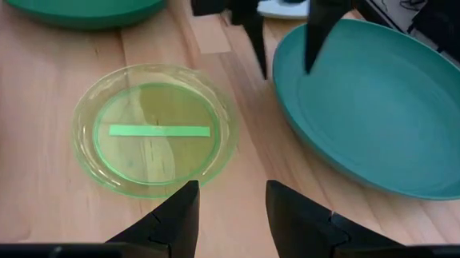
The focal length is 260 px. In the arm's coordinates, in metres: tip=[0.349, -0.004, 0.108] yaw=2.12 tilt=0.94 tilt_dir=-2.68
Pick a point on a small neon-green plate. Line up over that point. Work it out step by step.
Small neon-green plate: pixel (155, 128)
Going straight down, the gripper lands at: (208, 249)
Error right in the image ~ -0.054 m
Error up in the image ~ 0.111 m
Image right, in the arm's axes = (cos(yaw), sin(yaw)) = (cos(2.12), sin(2.12)) = (-0.522, 0.853)
Image up, in the arm's axes = (-sin(yaw), cos(yaw)) = (-0.853, -0.522)
Move = error right * image right + error up * image up = -0.054 * (-0.522, 0.853) + 0.111 * (-0.853, -0.522) = (-0.066, -0.104) m
Target = tip + move = (0.349, -0.004) + (-0.066, -0.104) = (0.283, -0.108) m
Length of the move = sqrt((-0.066)**2 + (-0.104)**2) = 0.123 m
Lined up before the move (within 0.02 m)? 0.123 >= 0.02, so no
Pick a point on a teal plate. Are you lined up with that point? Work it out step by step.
Teal plate: pixel (376, 109)
Going straight down, the gripper lands at: (208, 249)
Error right in the image ~ 0.203 m
Error up in the image ~ 0.165 m
Image right, in the arm's axes = (cos(yaw), sin(yaw)) = (cos(2.12), sin(2.12)) = (-0.522, 0.853)
Image up, in the arm's axes = (-sin(yaw), cos(yaw)) = (-0.853, -0.522)
Move = error right * image right + error up * image up = 0.203 * (-0.522, 0.853) + 0.165 * (-0.853, -0.522) = (-0.247, 0.087) m
Target = tip + move = (0.349, -0.004) + (-0.247, 0.087) = (0.102, 0.083) m
Length of the move = sqrt((-0.247)**2 + 0.087**2) = 0.262 m
Lined up (within 0.02 m)? 0.262 >= 0.02, so no
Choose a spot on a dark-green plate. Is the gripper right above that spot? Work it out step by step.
Dark-green plate: pixel (107, 19)
Going straight down, the gripper lands at: (208, 249)
Error right in the image ~ -0.121 m
Error up in the image ~ 0.233 m
Image right, in the arm's axes = (cos(yaw), sin(yaw)) = (cos(2.12), sin(2.12)) = (-0.522, 0.853)
Image up, in the arm's axes = (-sin(yaw), cos(yaw)) = (-0.853, -0.522)
Move = error right * image right + error up * image up = -0.121 * (-0.522, 0.853) + 0.233 * (-0.853, -0.522) = (-0.136, -0.225) m
Target = tip + move = (0.349, -0.004) + (-0.136, -0.225) = (0.213, -0.229) m
Length of the move = sqrt((-0.136)**2 + (-0.225)**2) = 0.263 m
Lined up (within 0.02 m)? 0.263 >= 0.02, so no
